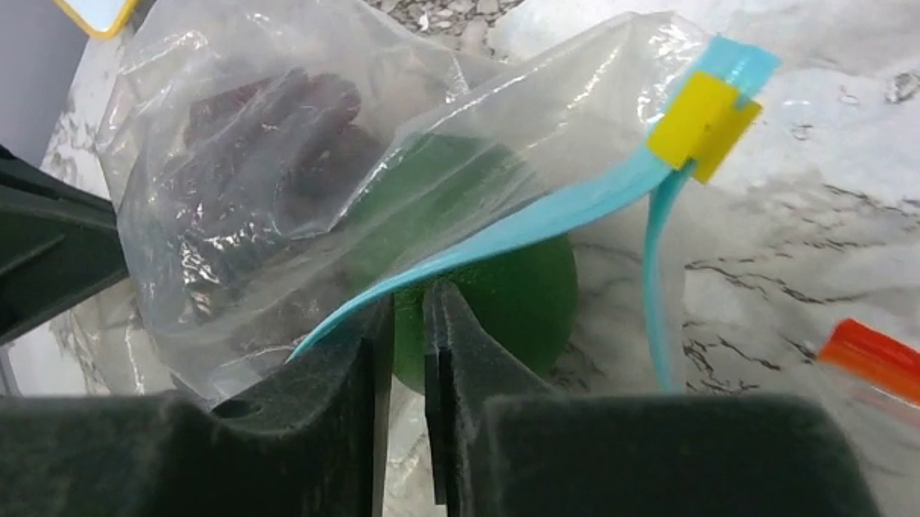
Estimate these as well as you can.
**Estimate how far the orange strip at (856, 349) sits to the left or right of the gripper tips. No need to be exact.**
Right: 0.09 m.

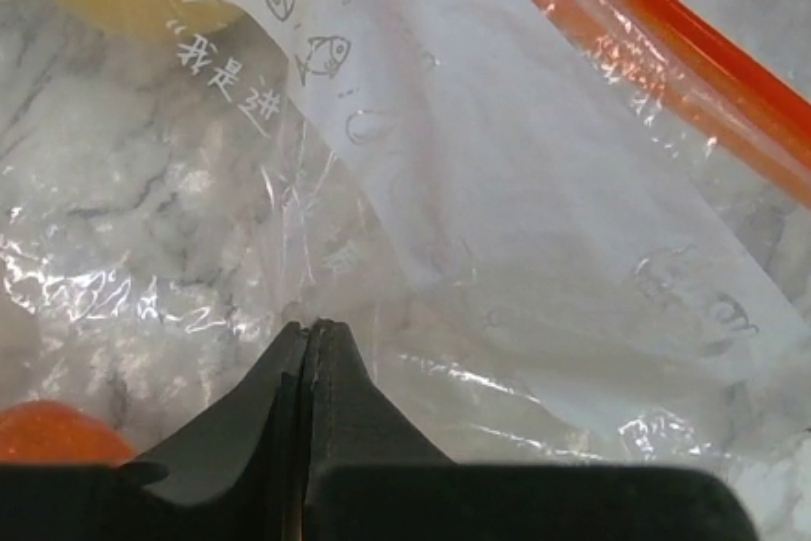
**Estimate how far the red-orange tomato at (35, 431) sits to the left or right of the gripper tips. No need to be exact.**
Left: 0.05 m.

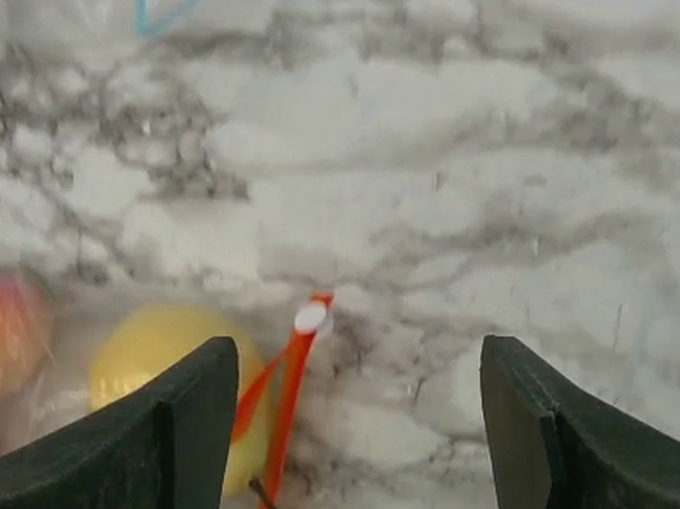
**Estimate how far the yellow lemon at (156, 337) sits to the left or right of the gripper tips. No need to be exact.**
Left: 0.09 m.

